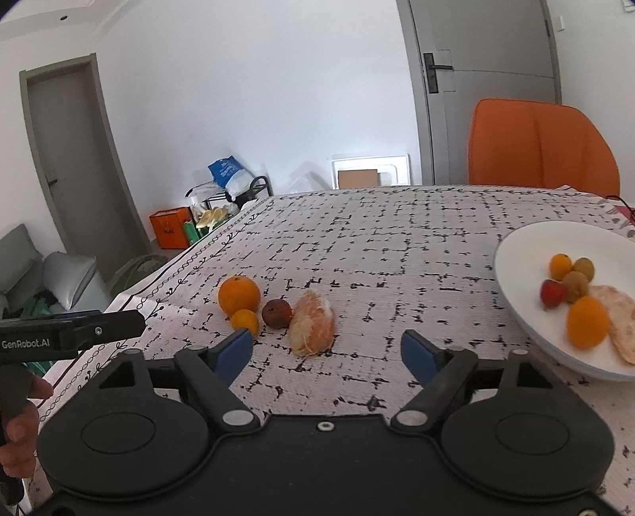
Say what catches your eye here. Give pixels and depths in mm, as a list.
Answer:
- white plate (515, 254): 229 mm
- orange chair (541, 149): 591 mm
- dark brown fruit (277, 314): 245 mm

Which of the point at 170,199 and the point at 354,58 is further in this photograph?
the point at 170,199

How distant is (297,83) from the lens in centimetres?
155.4

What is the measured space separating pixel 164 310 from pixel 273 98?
1.735 metres

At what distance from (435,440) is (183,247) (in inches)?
102.67

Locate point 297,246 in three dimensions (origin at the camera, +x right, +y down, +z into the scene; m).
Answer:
(-0.035, -0.020, 0.376)

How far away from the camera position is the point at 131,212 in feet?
7.515

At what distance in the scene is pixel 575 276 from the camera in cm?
18.4

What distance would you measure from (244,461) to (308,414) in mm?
150

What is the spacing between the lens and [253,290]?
27.1 cm

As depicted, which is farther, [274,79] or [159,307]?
[274,79]

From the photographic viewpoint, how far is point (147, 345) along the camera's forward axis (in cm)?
25.2

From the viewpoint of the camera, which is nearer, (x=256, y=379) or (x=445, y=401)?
(x=445, y=401)

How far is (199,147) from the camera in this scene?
6.516 ft

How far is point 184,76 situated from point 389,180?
167.1 centimetres

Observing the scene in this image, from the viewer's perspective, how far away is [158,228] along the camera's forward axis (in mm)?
2346

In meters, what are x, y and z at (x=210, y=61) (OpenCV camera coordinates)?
(-0.792, -1.377, 1.584)

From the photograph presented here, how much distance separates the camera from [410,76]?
133.8 centimetres
